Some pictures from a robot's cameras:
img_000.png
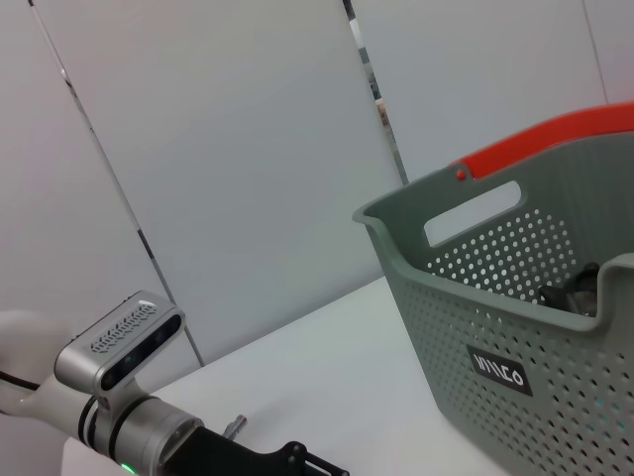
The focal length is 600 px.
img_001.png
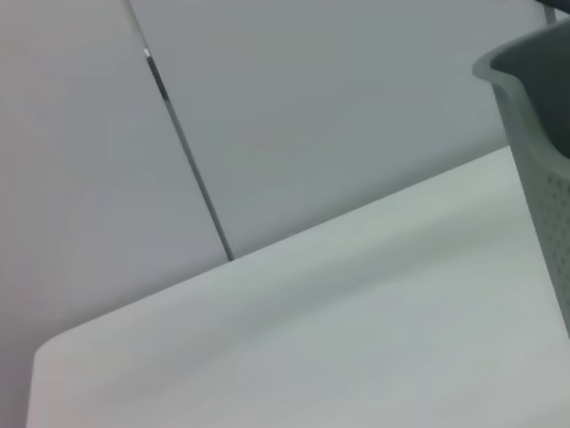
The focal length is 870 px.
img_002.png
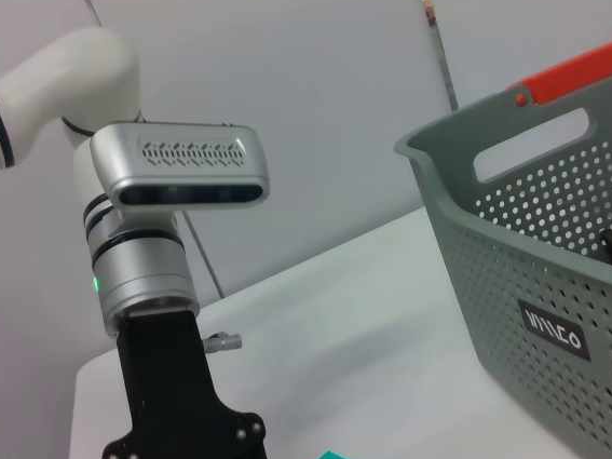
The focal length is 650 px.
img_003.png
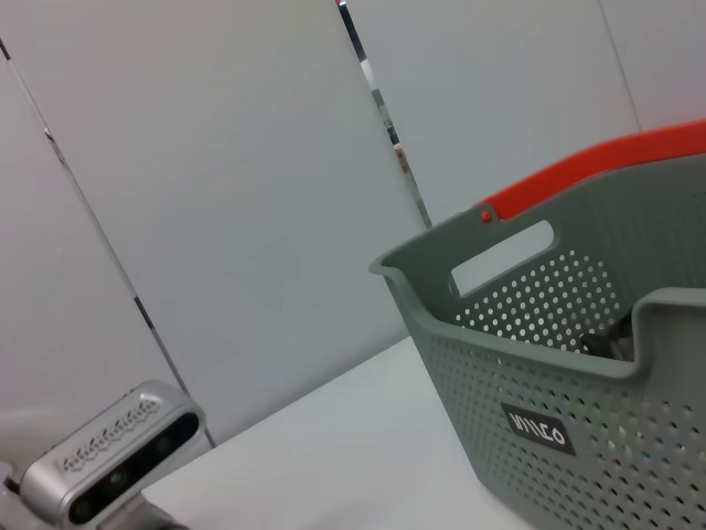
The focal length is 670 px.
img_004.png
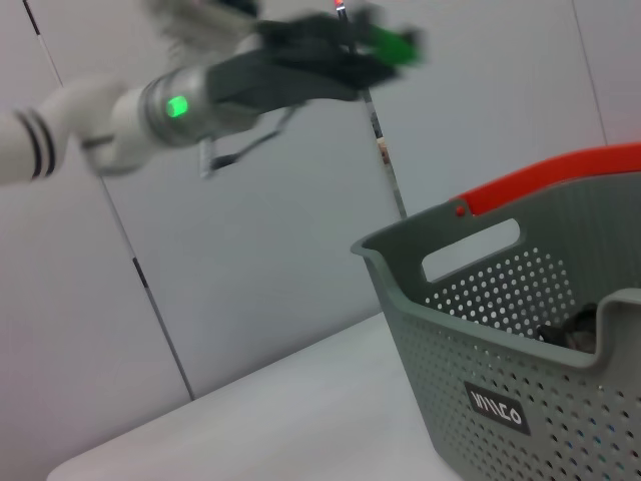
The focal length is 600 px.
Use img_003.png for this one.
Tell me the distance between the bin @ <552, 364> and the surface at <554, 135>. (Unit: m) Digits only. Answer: 0.43
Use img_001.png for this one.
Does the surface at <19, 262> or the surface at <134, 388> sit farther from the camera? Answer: surface at <19, 262>
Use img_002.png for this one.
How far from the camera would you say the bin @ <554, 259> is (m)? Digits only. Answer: 0.31
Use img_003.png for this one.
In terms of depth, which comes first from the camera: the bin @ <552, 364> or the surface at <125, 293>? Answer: bin @ <552, 364>
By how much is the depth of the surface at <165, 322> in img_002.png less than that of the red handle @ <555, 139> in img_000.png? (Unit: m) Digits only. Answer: 0.18
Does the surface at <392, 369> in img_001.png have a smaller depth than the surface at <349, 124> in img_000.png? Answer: Yes.
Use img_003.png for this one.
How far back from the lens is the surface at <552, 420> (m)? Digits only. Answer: 0.35
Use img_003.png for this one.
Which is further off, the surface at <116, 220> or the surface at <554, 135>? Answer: surface at <116, 220>
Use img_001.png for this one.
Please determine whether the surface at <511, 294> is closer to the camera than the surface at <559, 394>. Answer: No.
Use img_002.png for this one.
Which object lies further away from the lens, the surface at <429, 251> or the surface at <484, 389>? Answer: surface at <429, 251>
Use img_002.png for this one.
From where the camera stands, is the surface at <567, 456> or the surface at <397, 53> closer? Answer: surface at <567, 456>
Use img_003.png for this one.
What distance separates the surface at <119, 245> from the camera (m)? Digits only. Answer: 0.82
